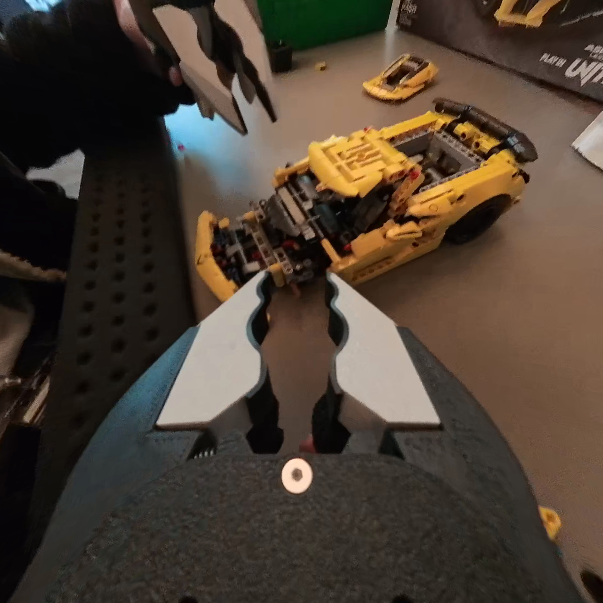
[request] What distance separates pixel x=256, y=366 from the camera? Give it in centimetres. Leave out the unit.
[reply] 7.8
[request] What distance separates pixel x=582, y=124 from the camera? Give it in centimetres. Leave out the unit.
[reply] 29.6
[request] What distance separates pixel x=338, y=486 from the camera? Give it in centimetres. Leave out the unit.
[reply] 4.8
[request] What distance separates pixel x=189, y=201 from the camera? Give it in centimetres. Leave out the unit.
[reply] 28.3
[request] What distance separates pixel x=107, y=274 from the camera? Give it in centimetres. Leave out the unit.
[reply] 21.3
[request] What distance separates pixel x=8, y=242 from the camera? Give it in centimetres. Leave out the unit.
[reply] 22.5
